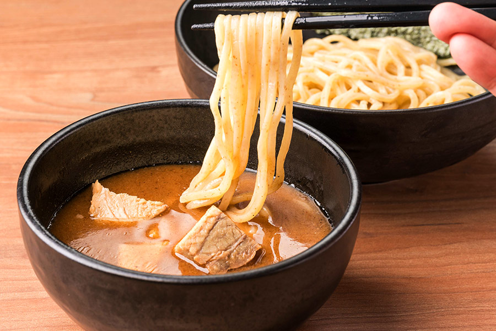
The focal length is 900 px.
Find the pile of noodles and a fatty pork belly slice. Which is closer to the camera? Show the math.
Pile of noodles: pixel (376, 74), depth ≈ 52.4 cm
Fatty pork belly slice: pixel (217, 243), depth ≈ 39.1 cm
Depths: 39.1 < 52.4
Answer: fatty pork belly slice
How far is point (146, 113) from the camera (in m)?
0.437
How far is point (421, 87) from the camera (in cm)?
52.6
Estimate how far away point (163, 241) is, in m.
0.401
